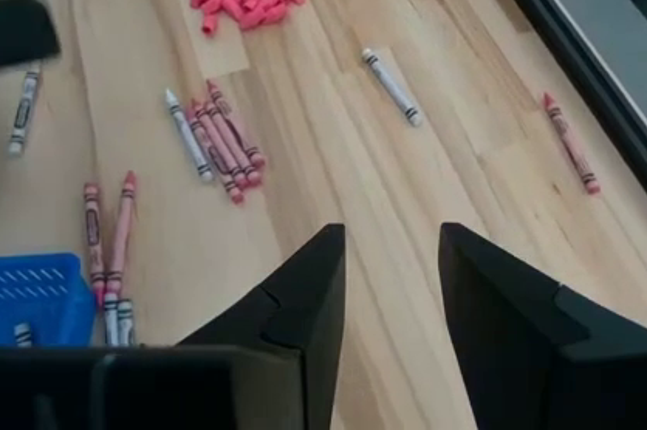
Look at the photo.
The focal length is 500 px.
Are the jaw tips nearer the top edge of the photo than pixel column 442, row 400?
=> yes
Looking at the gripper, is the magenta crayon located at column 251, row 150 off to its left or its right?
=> left
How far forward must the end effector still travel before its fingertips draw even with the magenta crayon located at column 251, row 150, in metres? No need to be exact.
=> approx. 0.27 m
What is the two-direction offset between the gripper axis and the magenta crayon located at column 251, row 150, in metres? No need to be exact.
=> 0.09 m left; 0.08 m down
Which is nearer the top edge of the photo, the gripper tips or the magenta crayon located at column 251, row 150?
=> the magenta crayon located at column 251, row 150
